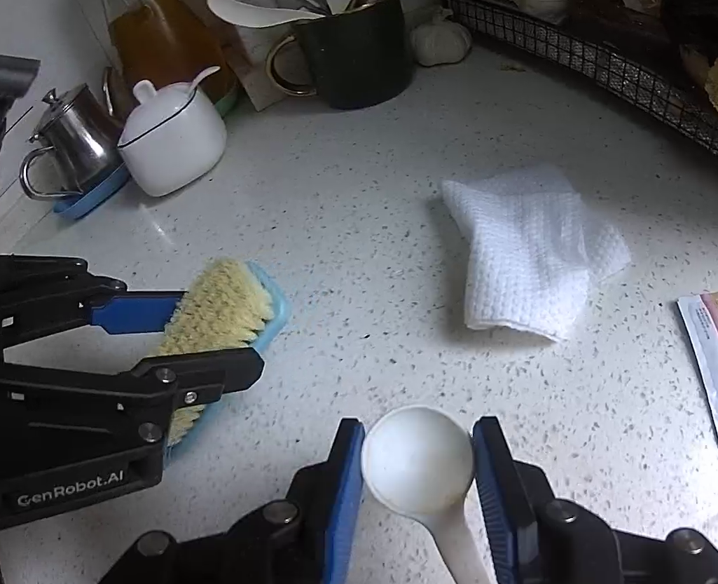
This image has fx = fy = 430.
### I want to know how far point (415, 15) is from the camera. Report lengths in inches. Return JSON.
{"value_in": 11.9}

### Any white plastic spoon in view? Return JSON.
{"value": true}

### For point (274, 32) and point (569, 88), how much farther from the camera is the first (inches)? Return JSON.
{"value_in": 1.8}

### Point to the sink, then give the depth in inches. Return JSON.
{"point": null, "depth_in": null}

